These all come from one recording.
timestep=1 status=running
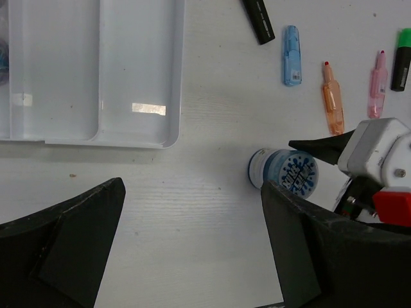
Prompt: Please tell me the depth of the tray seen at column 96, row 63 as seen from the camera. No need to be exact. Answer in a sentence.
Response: The tray seen at column 96, row 63 lies at roughly 29 cm from the camera.

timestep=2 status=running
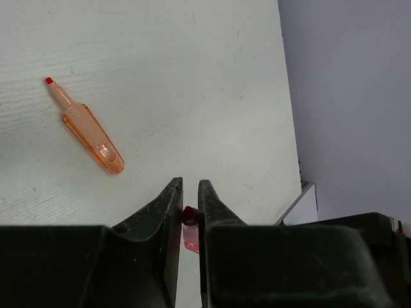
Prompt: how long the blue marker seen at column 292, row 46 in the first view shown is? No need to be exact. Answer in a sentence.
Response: End to end, the blue marker seen at column 292, row 46 in the first view shown spans about 9 cm.

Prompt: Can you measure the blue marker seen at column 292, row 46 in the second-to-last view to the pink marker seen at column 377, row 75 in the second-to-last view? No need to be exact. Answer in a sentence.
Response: The vector from the blue marker seen at column 292, row 46 in the second-to-last view to the pink marker seen at column 377, row 75 in the second-to-last view has a length of 18 cm.

